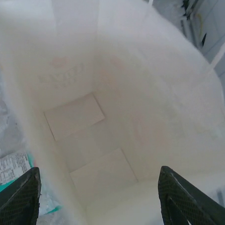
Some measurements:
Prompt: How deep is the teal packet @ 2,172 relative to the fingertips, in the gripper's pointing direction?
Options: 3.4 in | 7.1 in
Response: 7.1 in

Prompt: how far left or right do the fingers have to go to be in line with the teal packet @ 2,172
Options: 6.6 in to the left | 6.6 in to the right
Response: 6.6 in to the left

